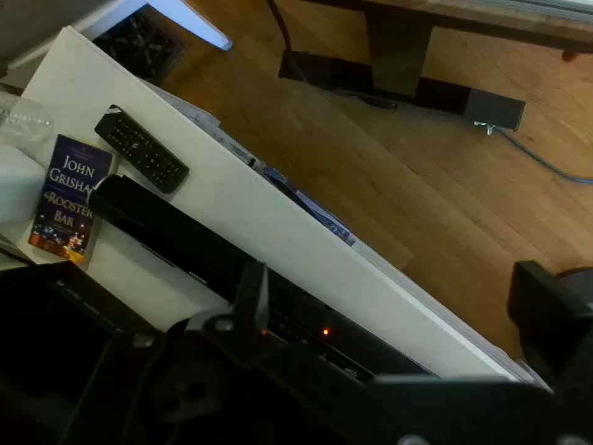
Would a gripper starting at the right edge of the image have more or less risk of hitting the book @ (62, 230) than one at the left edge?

less

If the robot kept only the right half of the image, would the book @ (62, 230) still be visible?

no

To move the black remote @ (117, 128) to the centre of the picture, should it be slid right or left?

right

